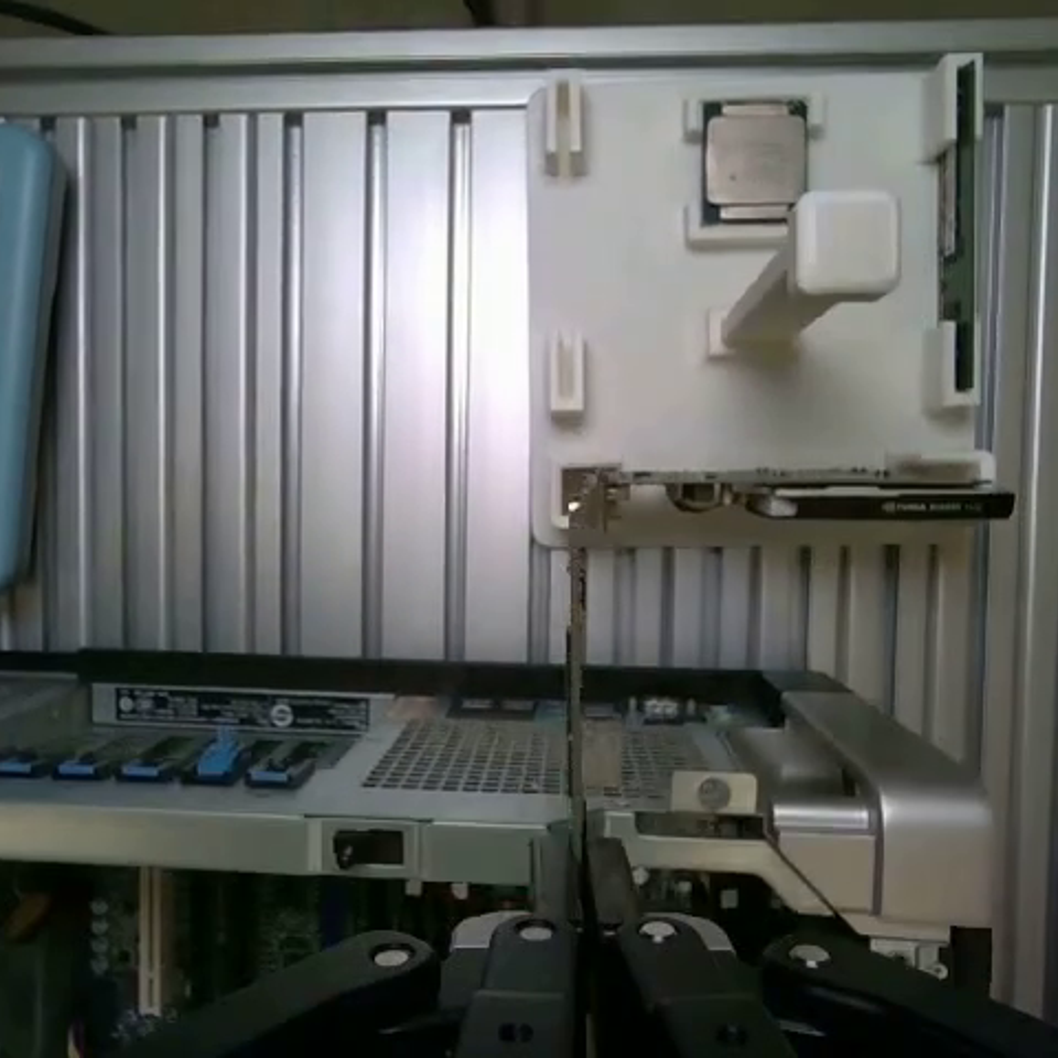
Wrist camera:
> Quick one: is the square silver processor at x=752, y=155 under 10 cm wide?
yep
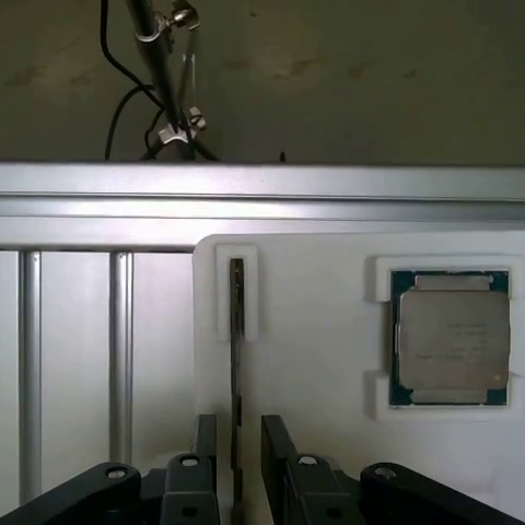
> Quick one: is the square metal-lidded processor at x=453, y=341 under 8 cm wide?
yep
